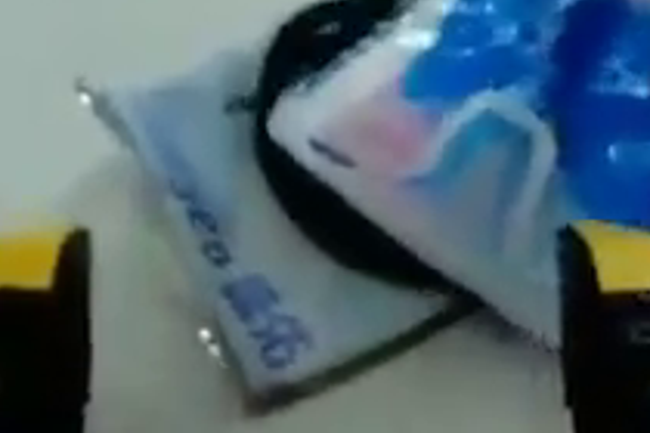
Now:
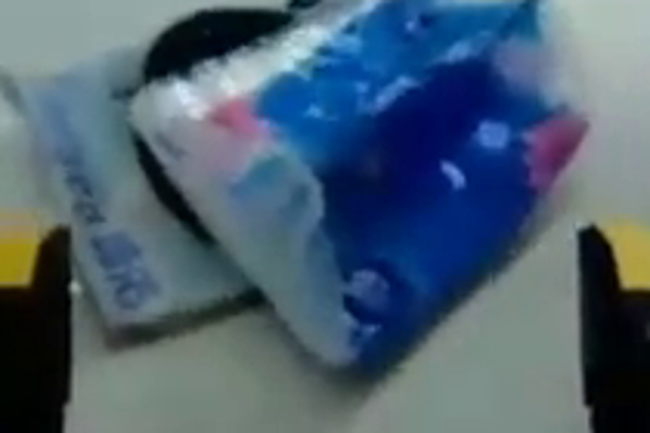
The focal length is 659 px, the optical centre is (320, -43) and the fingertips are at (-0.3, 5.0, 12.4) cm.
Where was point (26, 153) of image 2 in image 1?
[135, 188]
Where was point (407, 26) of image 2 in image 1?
out of view
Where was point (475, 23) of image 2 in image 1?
out of view
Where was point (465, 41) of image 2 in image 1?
out of view
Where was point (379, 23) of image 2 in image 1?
out of view
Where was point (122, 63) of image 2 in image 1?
[238, 69]
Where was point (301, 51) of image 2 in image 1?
[430, 23]
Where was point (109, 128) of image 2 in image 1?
[229, 147]
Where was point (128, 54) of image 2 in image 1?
[243, 58]
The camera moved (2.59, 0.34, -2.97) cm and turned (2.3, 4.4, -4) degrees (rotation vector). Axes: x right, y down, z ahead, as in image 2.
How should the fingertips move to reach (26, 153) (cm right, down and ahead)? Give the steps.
Match in image 1: (135, 188)
Lens distortion: too large to triangulate
Estimated depth ≈ 21.6 cm
Right of the camera ≈ -10.7 cm
Down from the camera ≈ 7.2 cm
From the fingertips = (right, down, depth) - fingertips = (-10.7, 7.2, 21.6) - (-0.3, 5.0, 12.4) = (-10.4, 2.2, 9.2) cm
Between the fingers? no
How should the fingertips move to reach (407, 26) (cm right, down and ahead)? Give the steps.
Match in image 1: out of view, so can't triangulate
Estimated depth ≈ 24.0 cm
Right of the camera = (x - centre x) · depth / focal length = (407 - 320) · 24.0 / 659 = 3.2 cm
Down from the camera = (y - centre y) · depth / focal length = (26 - (-43)) · 24.0 / 659 = 2.5 cm
From the fingertips = (right, down, depth) - fingertips = (3.2, 2.5, 24.0) - (-0.3, 5.0, 12.4) = (3.5, -2.5, 11.6) cm
Between the fingers? no
